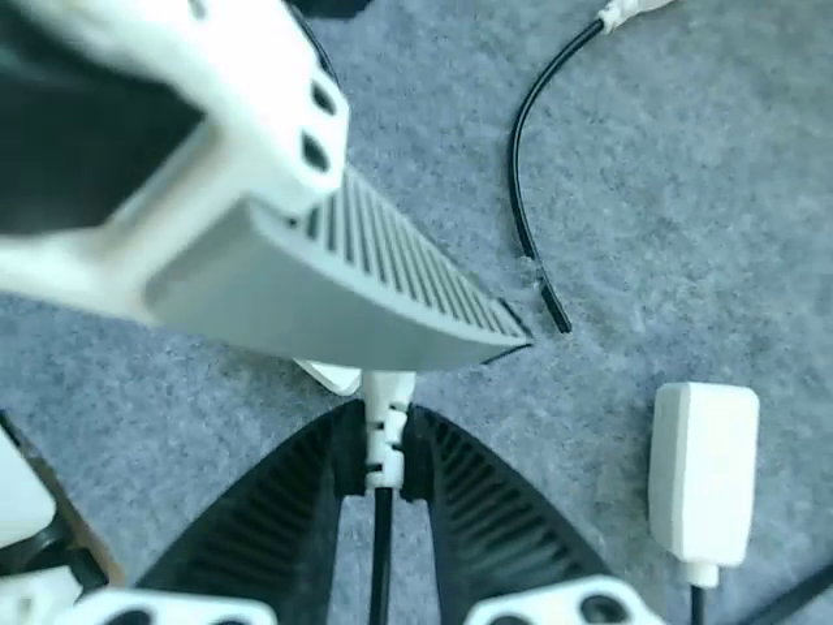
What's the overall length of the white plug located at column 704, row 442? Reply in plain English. Around 5.6 cm, longest side.
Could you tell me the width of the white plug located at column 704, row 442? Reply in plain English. Roughly 2.8 cm.
